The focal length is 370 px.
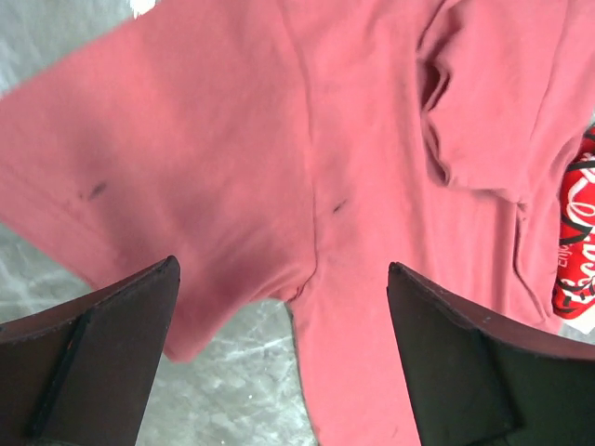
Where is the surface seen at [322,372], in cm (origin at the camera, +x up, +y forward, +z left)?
(-12.6, 31.2, -2.2)

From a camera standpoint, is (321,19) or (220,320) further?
(220,320)

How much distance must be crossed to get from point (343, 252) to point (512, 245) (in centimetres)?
20.8

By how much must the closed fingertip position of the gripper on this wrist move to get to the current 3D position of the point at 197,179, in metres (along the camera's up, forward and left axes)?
(0.044, 0.061, 0.051)

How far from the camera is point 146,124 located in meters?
0.189

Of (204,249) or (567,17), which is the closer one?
(204,249)

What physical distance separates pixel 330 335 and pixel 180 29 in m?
0.241

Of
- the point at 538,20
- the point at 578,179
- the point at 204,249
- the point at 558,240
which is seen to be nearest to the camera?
the point at 204,249

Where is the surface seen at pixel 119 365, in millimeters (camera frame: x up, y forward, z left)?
(-39, 101, 49)

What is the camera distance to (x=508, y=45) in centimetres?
28.5

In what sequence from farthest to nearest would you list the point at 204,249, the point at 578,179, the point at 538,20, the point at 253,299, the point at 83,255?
1. the point at 578,179
2. the point at 538,20
3. the point at 253,299
4. the point at 204,249
5. the point at 83,255

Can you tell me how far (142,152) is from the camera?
193 mm

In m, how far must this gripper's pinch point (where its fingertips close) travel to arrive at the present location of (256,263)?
0.098

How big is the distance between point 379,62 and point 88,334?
0.749ft

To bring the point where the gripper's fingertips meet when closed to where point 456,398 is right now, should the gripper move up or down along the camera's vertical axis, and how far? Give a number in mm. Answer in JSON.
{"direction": "down", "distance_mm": 23}

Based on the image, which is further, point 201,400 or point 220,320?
point 201,400

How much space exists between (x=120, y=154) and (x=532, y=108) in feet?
1.109

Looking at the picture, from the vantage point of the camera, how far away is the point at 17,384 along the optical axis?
0.211 ft

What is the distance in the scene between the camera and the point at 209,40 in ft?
0.622

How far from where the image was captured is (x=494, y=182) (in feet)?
1.059

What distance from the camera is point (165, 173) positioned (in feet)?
0.661

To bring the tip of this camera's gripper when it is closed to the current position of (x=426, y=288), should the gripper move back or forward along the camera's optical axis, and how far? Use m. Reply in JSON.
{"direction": "back", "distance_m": 0.039}

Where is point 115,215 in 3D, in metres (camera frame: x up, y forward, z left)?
(0.006, 0.197, 0.098)

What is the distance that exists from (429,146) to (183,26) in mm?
192

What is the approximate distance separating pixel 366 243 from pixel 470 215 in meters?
0.117

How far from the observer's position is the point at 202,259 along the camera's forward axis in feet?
0.748

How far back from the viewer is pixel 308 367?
0.992ft
